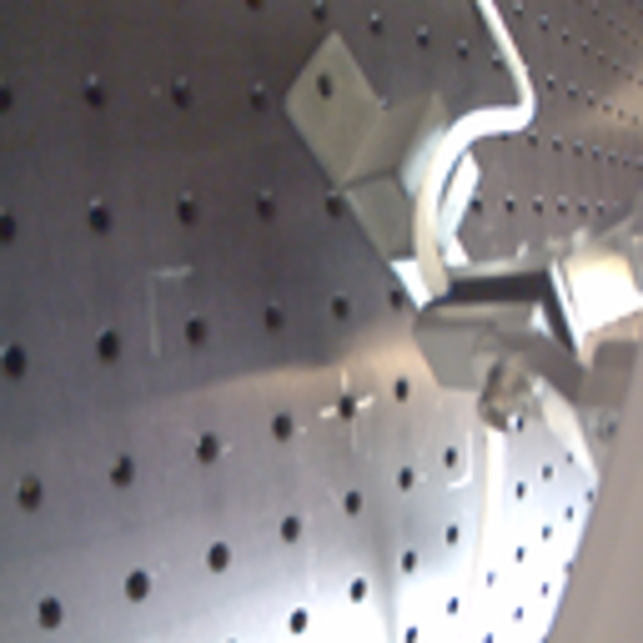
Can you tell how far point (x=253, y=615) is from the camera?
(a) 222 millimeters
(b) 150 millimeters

(b)

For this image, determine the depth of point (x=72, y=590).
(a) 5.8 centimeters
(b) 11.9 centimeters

(b)

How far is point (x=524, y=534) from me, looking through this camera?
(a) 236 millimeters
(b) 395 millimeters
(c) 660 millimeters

(a)

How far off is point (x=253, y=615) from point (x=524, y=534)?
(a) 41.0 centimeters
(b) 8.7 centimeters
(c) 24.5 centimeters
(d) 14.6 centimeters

(d)

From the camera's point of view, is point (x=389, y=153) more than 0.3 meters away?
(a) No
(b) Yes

(a)

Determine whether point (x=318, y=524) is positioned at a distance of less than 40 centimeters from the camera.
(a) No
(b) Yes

(b)

